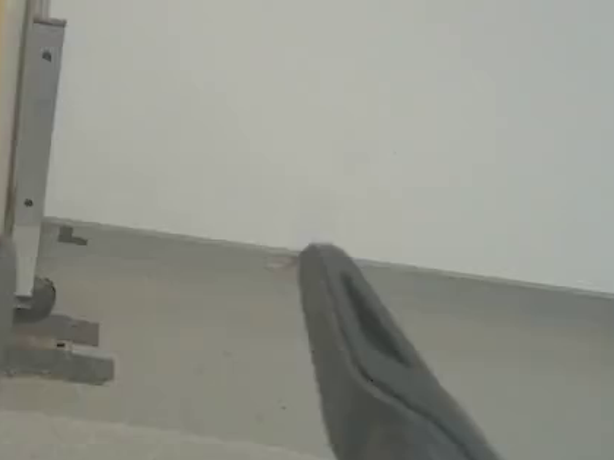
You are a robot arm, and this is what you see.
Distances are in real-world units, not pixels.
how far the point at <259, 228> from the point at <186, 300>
Approx. 0.157 m
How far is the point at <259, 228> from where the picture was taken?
Approx. 1.103 m
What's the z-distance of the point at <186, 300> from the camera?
Approx. 1.047 m
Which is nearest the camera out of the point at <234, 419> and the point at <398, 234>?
The point at <234, 419>
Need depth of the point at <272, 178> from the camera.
Approx. 1.060 m
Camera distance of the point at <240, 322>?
Approx. 1.043 m
